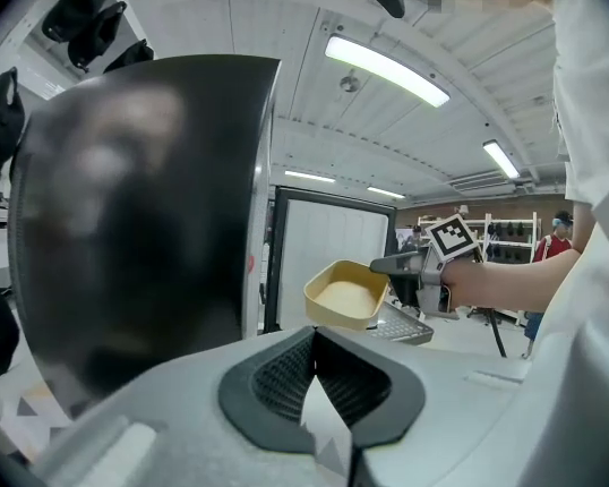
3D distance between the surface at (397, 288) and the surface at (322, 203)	0.32 metres
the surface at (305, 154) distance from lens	3.64 metres
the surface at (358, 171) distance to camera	4.07 metres
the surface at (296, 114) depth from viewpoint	2.30 metres
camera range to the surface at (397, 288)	0.30 metres
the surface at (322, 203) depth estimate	0.50 metres
